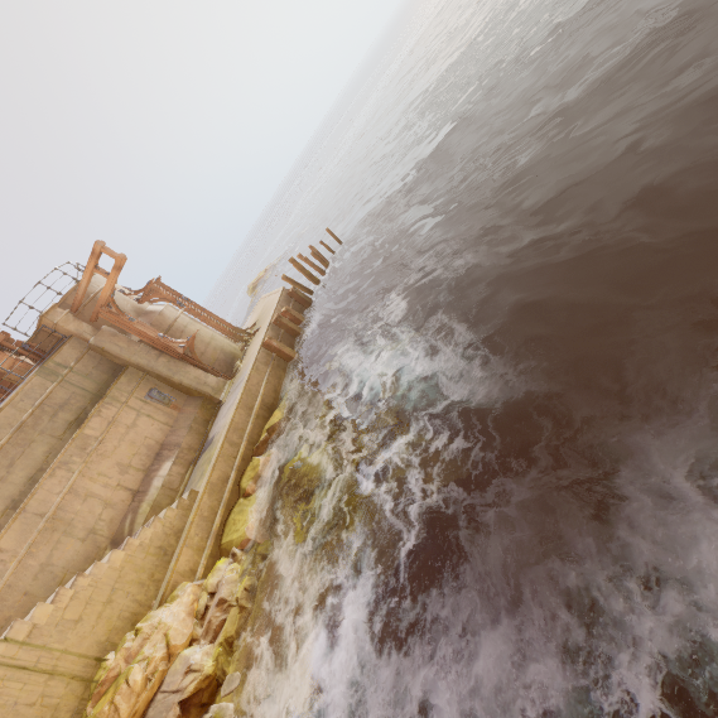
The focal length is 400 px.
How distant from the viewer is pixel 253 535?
10.8 metres

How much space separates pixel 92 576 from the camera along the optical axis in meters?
9.16

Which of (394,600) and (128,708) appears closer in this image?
(394,600)

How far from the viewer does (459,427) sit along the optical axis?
7.60 meters

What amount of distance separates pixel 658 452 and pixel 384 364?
24.3 feet

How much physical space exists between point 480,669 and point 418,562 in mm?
1746

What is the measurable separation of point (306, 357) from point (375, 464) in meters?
10.5

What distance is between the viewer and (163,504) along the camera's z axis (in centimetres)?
1316

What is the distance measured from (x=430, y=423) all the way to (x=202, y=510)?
7353 millimetres

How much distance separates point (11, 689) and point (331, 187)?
2000 inches

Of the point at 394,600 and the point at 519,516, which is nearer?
the point at 519,516

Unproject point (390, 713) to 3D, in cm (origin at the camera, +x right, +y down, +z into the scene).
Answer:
(43, 488, 548)

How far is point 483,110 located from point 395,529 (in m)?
17.9

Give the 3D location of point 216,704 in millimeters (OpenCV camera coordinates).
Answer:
(-2782, 6746, 7799)

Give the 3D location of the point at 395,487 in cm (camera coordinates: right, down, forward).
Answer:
(70, 248, 774)

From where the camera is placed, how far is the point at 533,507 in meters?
5.67

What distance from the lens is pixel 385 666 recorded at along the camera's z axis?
592 centimetres

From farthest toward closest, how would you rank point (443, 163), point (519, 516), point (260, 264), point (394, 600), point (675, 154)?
1. point (260, 264)
2. point (443, 163)
3. point (675, 154)
4. point (394, 600)
5. point (519, 516)

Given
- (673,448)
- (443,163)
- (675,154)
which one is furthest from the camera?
(443,163)

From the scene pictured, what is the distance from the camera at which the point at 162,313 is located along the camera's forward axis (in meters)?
17.8

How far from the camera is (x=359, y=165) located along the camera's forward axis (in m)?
40.2

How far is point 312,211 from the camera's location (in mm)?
53273

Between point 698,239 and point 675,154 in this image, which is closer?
point 698,239
